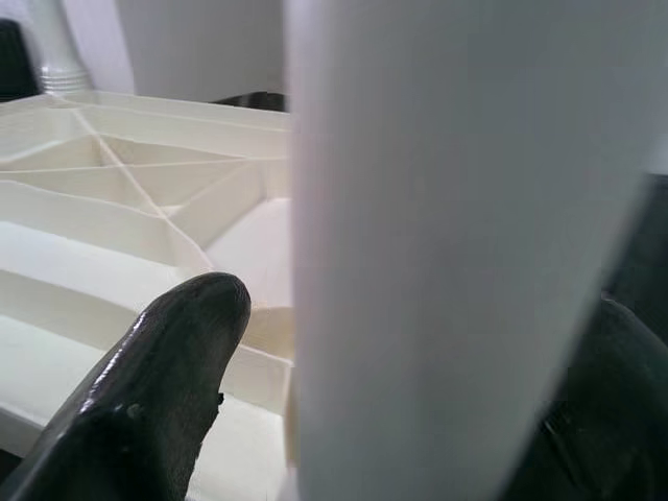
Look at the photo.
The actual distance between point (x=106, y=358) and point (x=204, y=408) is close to 0.7in.
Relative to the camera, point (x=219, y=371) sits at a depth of 3.2in.
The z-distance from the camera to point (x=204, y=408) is 2.9in.
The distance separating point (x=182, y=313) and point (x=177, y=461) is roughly 0.9in.
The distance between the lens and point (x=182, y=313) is 2.8in.
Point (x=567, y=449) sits 2.6in from the camera.
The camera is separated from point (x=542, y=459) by 2.6in.
